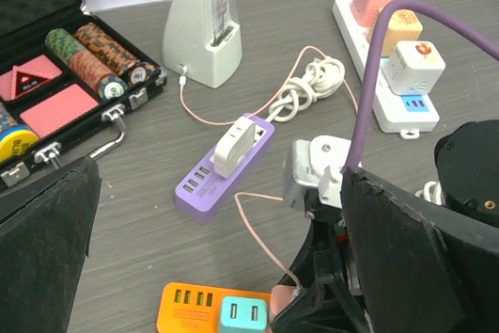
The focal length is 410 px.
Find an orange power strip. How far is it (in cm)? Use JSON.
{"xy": [188, 318], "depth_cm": 38.2}
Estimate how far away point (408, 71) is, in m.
0.554
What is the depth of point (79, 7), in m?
0.664
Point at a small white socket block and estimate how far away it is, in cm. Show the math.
Pixel: (414, 66)
Opposite edges: (398, 94), (429, 41)
Apparent span = sqrt((429 - 398)^2 + (94 - 41)^2) = 61 px
Physical span ≈ 8.5 cm
Depth = focal length * physical span / apparent span = 410 * 8.5 / 61 = 57.1 cm
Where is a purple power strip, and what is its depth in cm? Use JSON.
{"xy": [204, 188], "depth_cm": 47.4}
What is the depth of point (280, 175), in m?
0.527
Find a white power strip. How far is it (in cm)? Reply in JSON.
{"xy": [406, 115], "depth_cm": 56.7}
